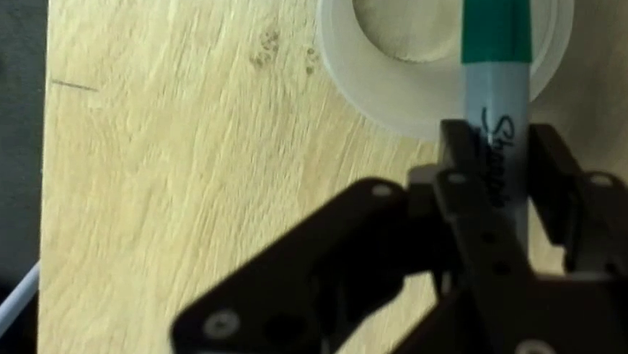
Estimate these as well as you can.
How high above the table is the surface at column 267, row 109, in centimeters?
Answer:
0.0
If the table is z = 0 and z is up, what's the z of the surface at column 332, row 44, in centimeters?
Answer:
6.7
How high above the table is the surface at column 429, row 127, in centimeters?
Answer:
6.0
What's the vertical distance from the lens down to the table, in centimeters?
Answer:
30.7
